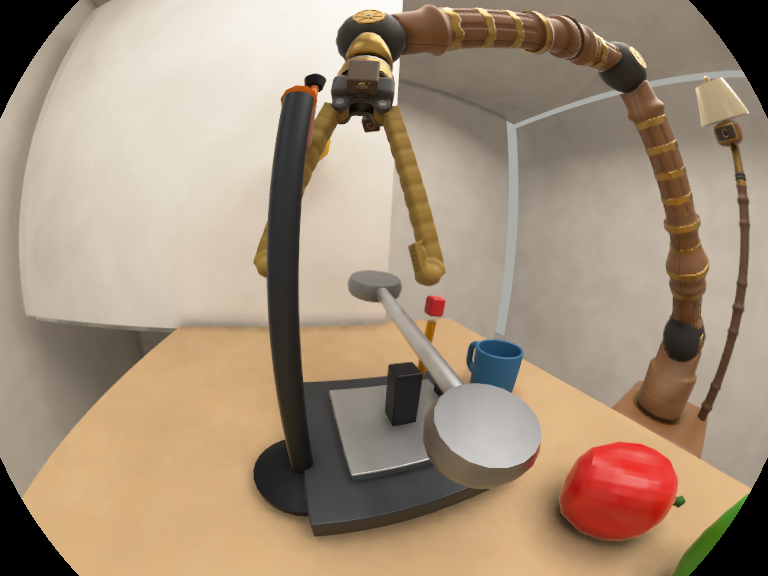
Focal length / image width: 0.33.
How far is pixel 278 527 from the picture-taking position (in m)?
0.127

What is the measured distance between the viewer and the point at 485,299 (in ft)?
7.605

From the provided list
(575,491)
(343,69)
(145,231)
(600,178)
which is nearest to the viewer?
(575,491)

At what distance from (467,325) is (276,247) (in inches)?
92.92

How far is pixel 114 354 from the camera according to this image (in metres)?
1.039

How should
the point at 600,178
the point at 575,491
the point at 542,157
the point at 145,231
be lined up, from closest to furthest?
the point at 575,491
the point at 145,231
the point at 600,178
the point at 542,157

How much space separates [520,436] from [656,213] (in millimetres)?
2092

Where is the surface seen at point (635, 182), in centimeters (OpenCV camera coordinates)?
(185.2, -77.7, 107.7)

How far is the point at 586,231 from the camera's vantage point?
5.234 feet

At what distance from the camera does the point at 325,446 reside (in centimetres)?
21.1

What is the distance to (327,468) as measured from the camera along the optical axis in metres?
0.183

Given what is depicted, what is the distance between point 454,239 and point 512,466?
6.995 ft

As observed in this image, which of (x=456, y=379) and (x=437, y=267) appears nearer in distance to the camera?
(x=456, y=379)

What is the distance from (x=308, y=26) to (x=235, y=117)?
15.10 inches

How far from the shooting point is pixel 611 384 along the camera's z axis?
1305 millimetres

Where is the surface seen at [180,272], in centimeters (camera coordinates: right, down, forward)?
(-51.5, -3.9, 49.5)

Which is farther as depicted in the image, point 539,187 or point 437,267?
point 539,187

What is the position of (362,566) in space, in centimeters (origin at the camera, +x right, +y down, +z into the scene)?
(-1.6, 20.4, 10.3)

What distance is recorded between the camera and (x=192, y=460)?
167mm

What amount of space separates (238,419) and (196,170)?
1.896 feet

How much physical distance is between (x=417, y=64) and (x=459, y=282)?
1.901 metres

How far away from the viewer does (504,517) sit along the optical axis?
140mm

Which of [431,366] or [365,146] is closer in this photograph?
[431,366]
